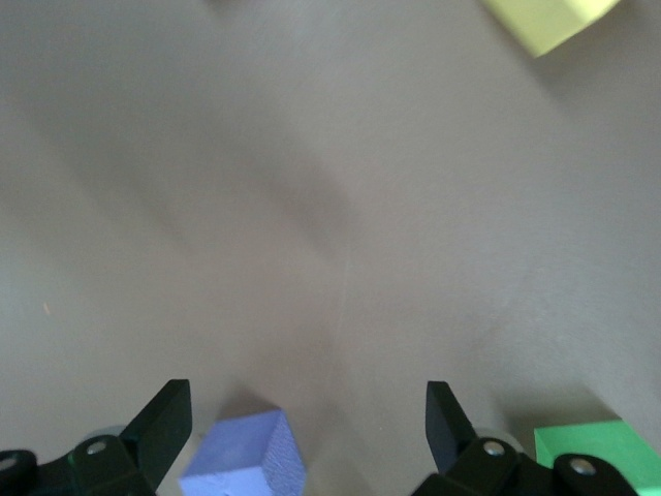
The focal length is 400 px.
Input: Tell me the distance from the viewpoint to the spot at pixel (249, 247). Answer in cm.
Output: Approximately 28.3 centimeters.
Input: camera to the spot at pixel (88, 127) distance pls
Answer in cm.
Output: Approximately 27.8 centimeters.
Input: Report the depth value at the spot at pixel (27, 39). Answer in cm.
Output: Approximately 27.0 centimeters.
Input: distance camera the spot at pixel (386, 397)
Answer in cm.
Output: Approximately 29.5 centimeters.
